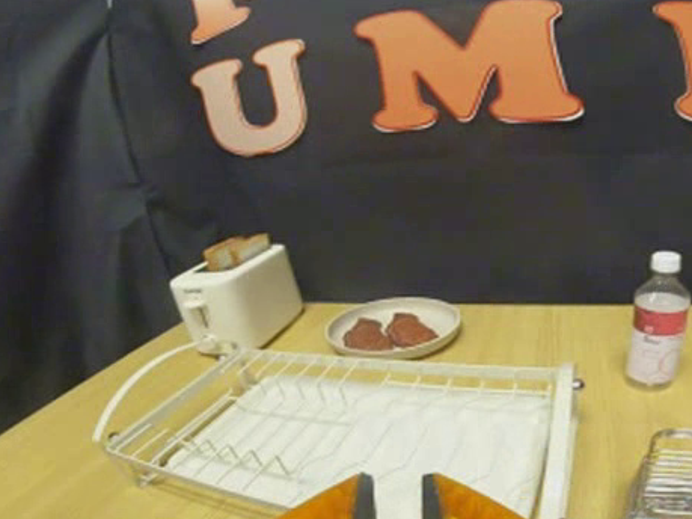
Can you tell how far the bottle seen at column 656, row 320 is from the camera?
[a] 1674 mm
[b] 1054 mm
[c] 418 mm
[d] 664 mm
c
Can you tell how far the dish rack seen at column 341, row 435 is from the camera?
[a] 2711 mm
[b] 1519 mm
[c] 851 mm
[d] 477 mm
d
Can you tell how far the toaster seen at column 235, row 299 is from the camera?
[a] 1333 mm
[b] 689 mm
b
